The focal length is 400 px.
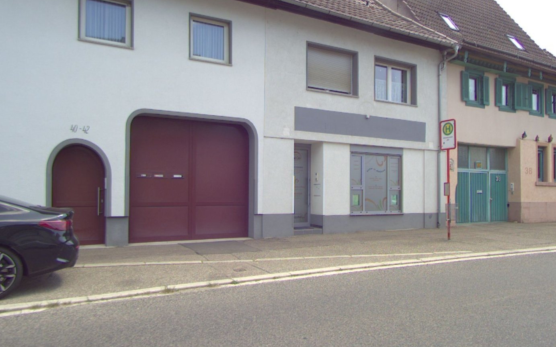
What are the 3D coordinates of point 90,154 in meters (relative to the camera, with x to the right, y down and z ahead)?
(-4.19, -0.40, 8.78)

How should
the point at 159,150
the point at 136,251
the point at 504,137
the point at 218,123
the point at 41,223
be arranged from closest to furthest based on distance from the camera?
the point at 41,223
the point at 136,251
the point at 159,150
the point at 218,123
the point at 504,137

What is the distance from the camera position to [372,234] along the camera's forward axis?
432 inches

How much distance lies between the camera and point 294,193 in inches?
466

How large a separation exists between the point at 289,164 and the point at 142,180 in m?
3.91

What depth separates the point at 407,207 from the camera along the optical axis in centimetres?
1313

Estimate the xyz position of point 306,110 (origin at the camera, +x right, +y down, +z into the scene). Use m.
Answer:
(0.79, -1.71, 11.24)

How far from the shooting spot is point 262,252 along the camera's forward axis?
323 inches

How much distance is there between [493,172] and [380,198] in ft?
21.5

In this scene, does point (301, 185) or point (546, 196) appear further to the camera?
point (546, 196)

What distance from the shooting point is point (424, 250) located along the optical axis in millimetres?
8697

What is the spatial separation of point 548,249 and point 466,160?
21.4ft

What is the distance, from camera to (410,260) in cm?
768

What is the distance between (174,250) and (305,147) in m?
5.51

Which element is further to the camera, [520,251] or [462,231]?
[462,231]

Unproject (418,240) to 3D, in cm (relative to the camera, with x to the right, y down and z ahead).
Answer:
(345, 160, 974)

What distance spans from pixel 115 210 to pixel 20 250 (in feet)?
12.7

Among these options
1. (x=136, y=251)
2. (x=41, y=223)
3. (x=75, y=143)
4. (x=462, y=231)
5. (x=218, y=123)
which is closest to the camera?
(x=41, y=223)

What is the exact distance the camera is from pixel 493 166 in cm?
1607

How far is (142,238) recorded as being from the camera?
9345 millimetres

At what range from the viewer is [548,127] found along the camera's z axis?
17497 millimetres

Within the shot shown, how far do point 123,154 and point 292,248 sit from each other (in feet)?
14.0
